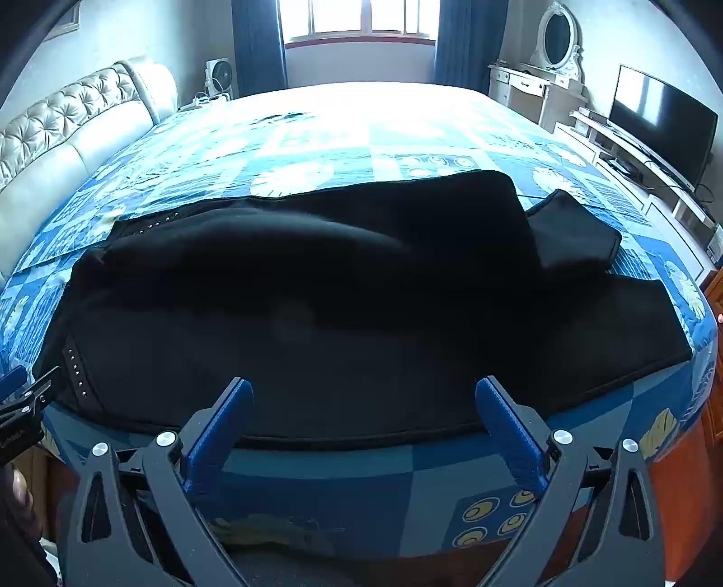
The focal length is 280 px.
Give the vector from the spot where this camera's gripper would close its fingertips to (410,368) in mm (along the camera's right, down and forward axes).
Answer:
(30, 7, 53)

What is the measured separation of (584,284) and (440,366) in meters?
0.20

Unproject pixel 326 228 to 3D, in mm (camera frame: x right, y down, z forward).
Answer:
(-33, -63, 227)

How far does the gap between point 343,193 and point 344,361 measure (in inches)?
6.31

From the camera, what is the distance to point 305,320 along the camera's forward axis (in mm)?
206

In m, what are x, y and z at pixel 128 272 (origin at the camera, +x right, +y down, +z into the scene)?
(-0.261, -0.035, 0.221)

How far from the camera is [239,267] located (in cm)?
22.8

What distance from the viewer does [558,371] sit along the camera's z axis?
0.17 m

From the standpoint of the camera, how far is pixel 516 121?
720 mm

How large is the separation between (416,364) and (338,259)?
4.05 inches

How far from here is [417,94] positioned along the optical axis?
886mm

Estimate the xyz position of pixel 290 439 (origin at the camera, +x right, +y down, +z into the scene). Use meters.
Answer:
(-0.046, 0.083, 0.151)

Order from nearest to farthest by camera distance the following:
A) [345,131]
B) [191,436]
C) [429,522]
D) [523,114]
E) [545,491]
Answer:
[545,491]
[191,436]
[429,522]
[345,131]
[523,114]

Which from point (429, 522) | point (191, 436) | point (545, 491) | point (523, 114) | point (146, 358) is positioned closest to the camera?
point (545, 491)

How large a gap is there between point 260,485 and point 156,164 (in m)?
0.82

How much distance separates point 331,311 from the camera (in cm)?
21.1

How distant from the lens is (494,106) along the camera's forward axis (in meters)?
0.87

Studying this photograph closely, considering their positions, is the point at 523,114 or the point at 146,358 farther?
the point at 523,114

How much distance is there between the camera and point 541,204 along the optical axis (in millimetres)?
324

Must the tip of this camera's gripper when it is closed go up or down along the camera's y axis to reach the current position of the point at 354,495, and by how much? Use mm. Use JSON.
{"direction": "down", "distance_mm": 80}

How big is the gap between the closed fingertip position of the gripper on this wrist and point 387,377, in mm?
52

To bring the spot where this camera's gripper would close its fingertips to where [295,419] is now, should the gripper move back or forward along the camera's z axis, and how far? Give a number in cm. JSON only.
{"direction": "forward", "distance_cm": 3.0}

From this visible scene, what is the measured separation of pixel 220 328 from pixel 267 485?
12.5 centimetres

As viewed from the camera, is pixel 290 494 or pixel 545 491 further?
pixel 290 494

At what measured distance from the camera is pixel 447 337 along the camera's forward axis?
0.20 metres

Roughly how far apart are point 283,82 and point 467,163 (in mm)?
2789

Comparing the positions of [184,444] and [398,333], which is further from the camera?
[398,333]
